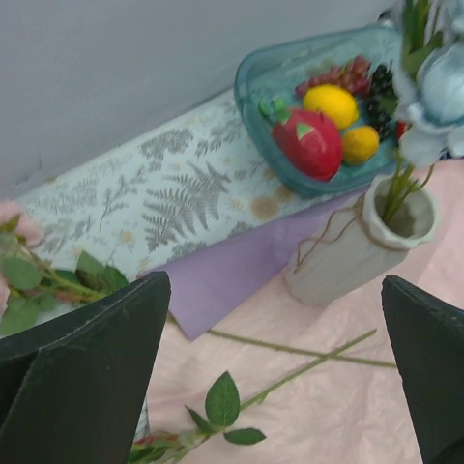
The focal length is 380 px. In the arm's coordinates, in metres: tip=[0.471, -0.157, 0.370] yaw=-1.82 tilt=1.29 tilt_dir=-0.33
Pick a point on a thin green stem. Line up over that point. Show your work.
Thin green stem: at (219, 333)
Going straight down, the gripper lands at: (202, 359)
Error right in the picture: about 0.019 m
Error up in the picture: about 0.031 m
Picture right, in the arm's axes = (cos(yaw), sin(yaw)) = (cos(-1.82), sin(-1.82)) = (-0.247, -0.969)
Picture up, in the arm's axes = (-sin(yaw), cos(yaw)) = (0.969, -0.247)
Move = error right * picture right + error up * picture up = 0.019 * (-0.247, -0.969) + 0.031 * (0.969, -0.247) = (0.025, -0.026) m
New position = tip + move = (0.471, -0.157) + (0.025, -0.026) = (0.496, -0.183) m
Distance to move = sqrt(0.025^2 + (-0.026)^2) = 0.036 m
Lined up to begin with (within 0.02 m)? 0.036 >= 0.02, so no
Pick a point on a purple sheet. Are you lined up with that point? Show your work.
Purple sheet: at (213, 279)
Going straight down, the gripper lands at: (202, 359)
Error right in the picture: about 0.004 m
Error up in the picture: about 0.094 m
Picture right, in the arm's axes = (cos(yaw), sin(yaw)) = (cos(-1.82), sin(-1.82)) = (-0.247, -0.969)
Picture up, in the arm's axes = (-sin(yaw), cos(yaw)) = (0.969, -0.247)
Move = error right * picture right + error up * picture up = 0.004 * (-0.247, -0.969) + 0.094 * (0.969, -0.247) = (0.090, -0.027) m
New position = tip + move = (0.471, -0.157) + (0.090, -0.027) = (0.561, -0.184) m
Distance to move = sqrt(0.090^2 + (-0.027)^2) = 0.094 m
Lined up (within 0.02 m)? 0.094 >= 0.02, so no
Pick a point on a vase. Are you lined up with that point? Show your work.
Vase: at (353, 248)
Going straight down, the gripper lands at: (202, 359)
Error right in the picture: about 0.117 m
Error up in the picture: about 0.085 m
Picture right, in the arm's axes = (cos(yaw), sin(yaw)) = (cos(-1.82), sin(-1.82)) = (-0.247, -0.969)
Picture up, in the arm's axes = (-sin(yaw), cos(yaw)) = (0.969, -0.247)
Move = error right * picture right + error up * picture up = 0.117 * (-0.247, -0.969) + 0.085 * (0.969, -0.247) = (0.053, -0.134) m
New position = tip + move = (0.471, -0.157) + (0.053, -0.134) = (0.524, -0.291) m
Distance to move = sqrt(0.053^2 + (-0.134)^2) = 0.144 m
Lined up (within 0.02 m)? 0.144 >= 0.02, so no
